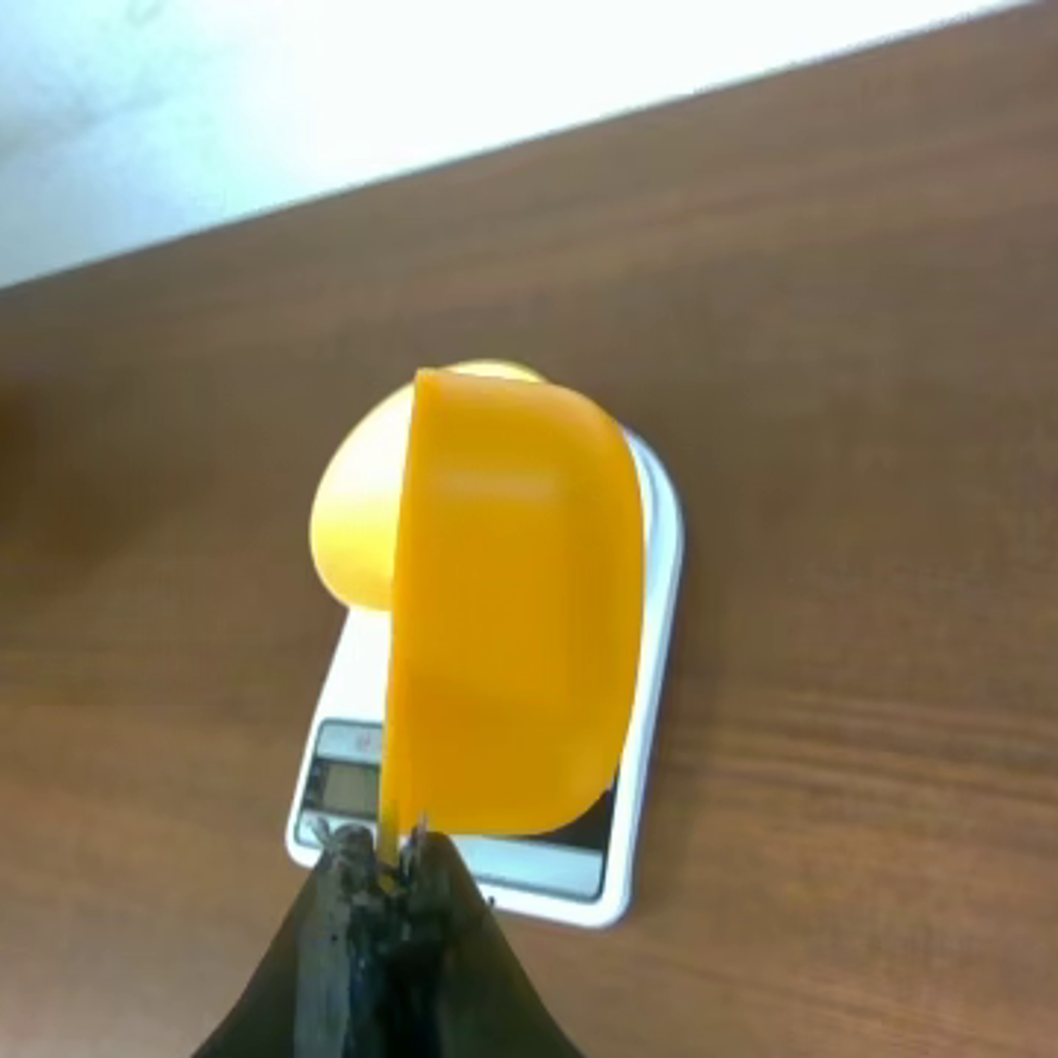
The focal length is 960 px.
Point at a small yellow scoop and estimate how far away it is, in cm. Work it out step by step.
Location: (518, 559)
Opposite edges: (504, 833), (528, 384)
Size in the image = sqrt((528 - 504)**2 + (833 - 384)**2) = 450 px
True size ~ 4.9 cm
Distance = focal length * true size / size in the image = 960 * 4.9 / 450 = 10.5 cm
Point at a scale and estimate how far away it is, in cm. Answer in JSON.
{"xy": [551, 877], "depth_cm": 34.5}
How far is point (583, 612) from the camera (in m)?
0.100
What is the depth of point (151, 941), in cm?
44.0
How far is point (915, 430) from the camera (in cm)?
38.6
